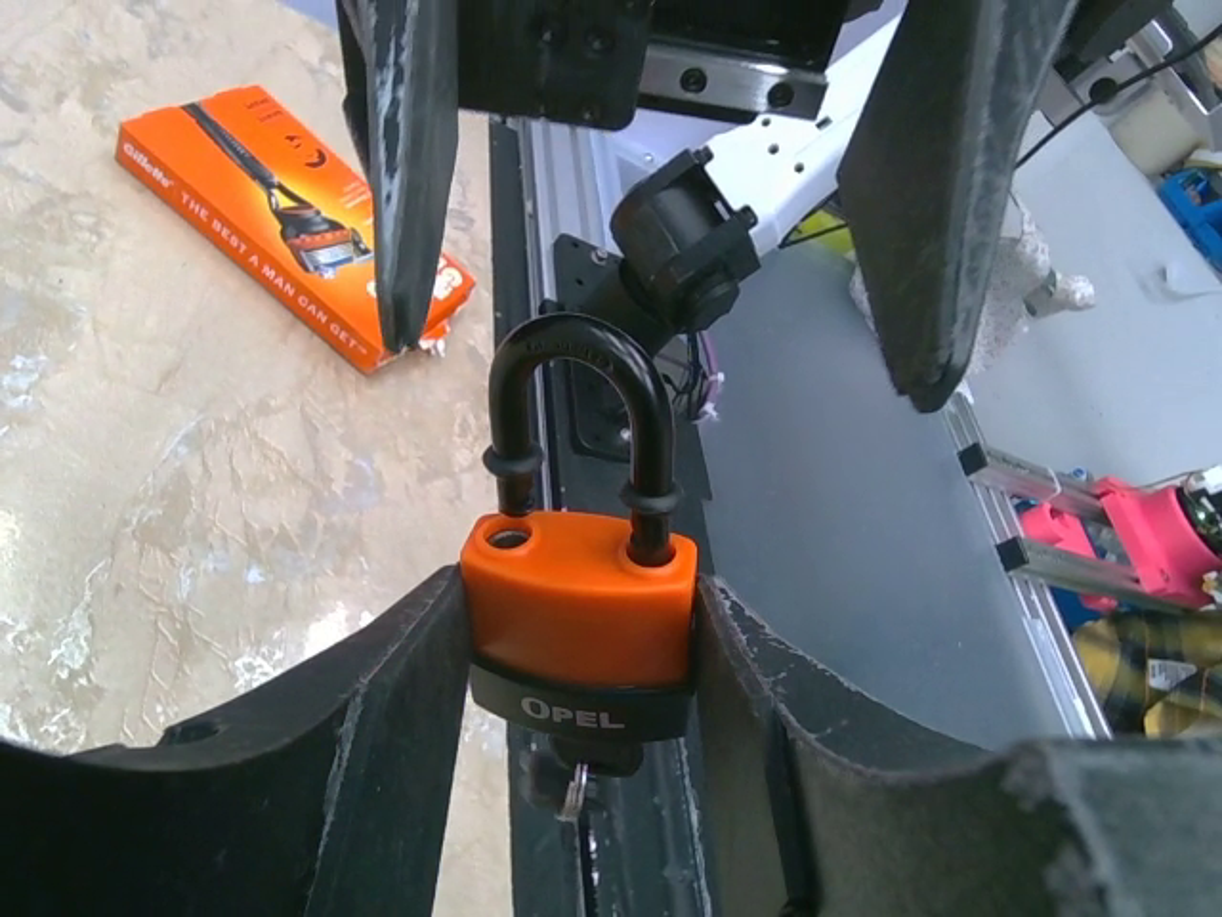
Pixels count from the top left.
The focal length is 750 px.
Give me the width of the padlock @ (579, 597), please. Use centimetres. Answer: Around 4.1 centimetres, I'd say.
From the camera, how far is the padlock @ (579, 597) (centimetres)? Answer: 12.8 centimetres from the camera.
